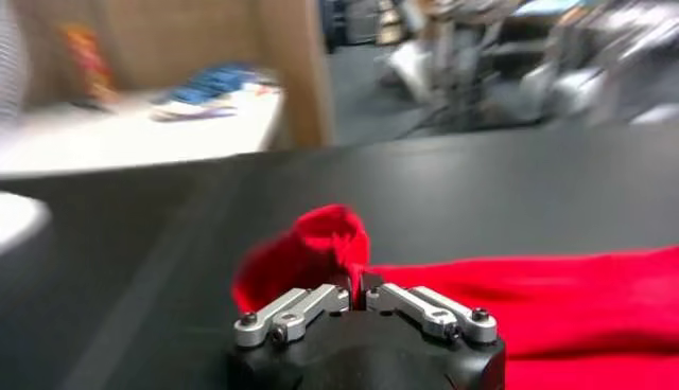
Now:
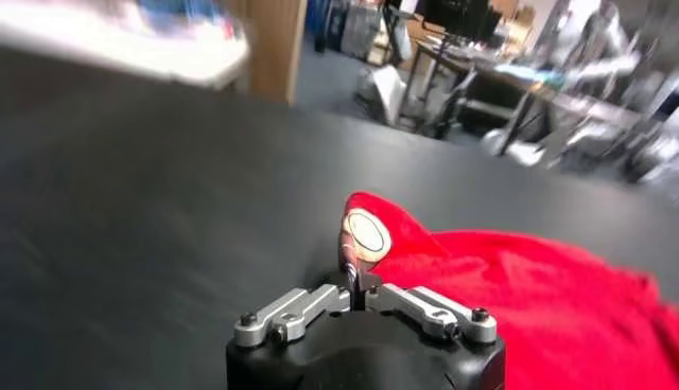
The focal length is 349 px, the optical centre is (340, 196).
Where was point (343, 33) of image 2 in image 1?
[346, 25]
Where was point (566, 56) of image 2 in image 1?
out of view
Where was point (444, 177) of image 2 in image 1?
[506, 175]
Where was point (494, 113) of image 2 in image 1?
[528, 50]
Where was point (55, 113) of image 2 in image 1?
[170, 234]
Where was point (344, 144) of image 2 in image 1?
[402, 173]
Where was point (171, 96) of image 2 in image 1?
[242, 180]
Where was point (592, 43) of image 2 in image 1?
out of view
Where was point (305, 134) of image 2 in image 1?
[364, 175]
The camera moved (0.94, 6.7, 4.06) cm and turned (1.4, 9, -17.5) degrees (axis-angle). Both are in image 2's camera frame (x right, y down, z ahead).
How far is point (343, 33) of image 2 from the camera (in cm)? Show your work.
In image 1: (346, 25)
Lens distortion: small
Corrected for the turn = (346, 25) rotated by (-1.4, -9, 17.5) degrees = (341, 37)
Parallax in y = 37 - 33 = 4 px, too small to triangulate
Estimated depth ~ 591.8 cm
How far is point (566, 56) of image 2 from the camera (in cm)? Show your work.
In image 1: out of view, so can't triangulate
Estimated depth ~ 243.7 cm
